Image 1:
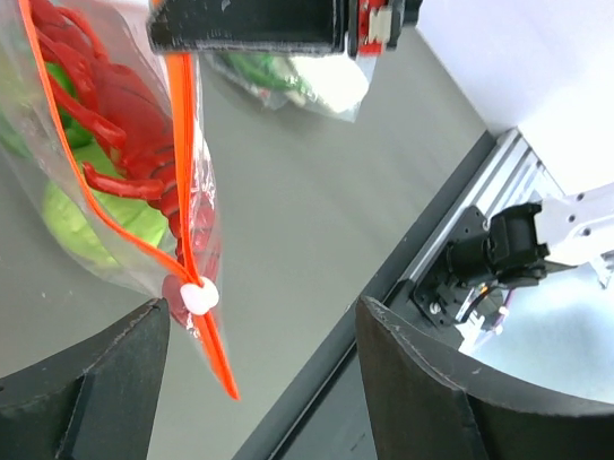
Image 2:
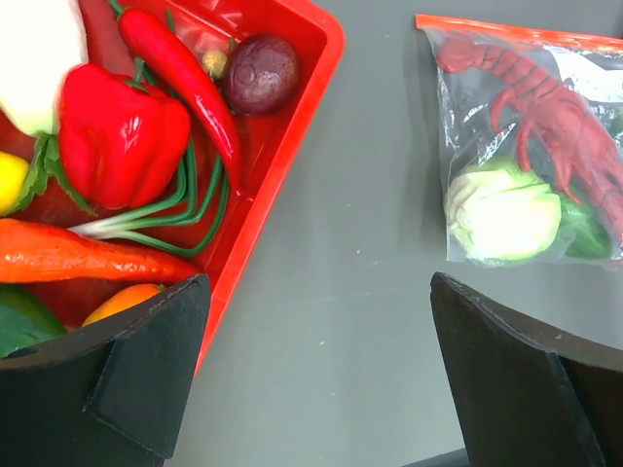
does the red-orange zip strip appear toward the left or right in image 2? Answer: right
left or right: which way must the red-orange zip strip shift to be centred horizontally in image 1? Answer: right
